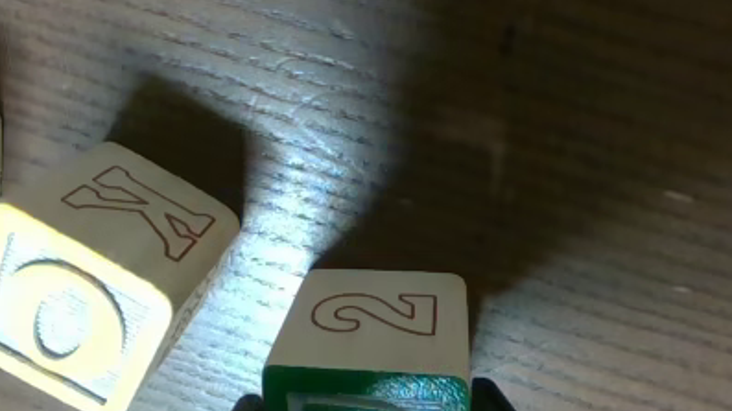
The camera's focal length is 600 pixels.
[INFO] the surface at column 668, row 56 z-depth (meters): 0.09
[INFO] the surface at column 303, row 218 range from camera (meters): 0.11
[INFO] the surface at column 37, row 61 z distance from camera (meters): 0.10
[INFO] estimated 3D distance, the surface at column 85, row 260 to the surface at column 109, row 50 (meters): 0.04
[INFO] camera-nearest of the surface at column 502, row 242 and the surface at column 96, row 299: surface at column 96, row 299
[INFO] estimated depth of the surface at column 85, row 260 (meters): 0.08
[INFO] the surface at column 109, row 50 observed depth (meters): 0.10
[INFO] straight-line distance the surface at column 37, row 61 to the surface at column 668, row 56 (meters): 0.10
